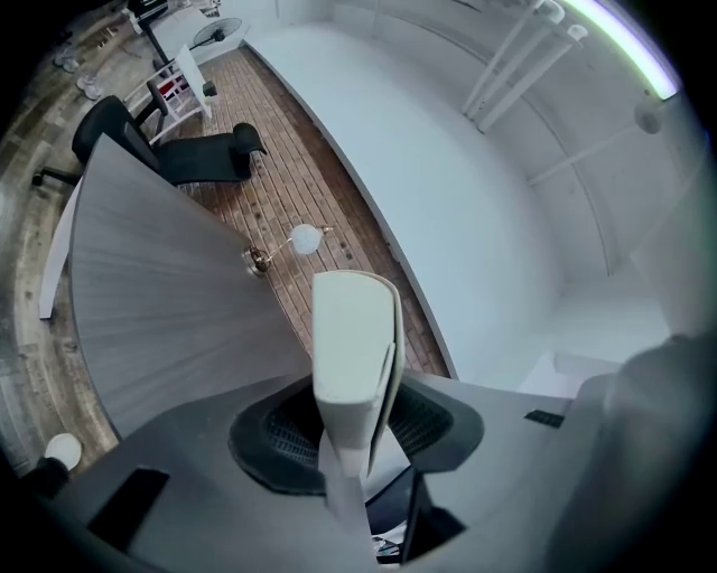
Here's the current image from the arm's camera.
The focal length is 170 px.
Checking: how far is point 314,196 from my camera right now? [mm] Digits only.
883
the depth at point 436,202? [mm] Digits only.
816
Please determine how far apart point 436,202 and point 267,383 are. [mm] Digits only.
1025
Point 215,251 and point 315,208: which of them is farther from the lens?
point 315,208
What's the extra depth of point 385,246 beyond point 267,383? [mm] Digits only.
834
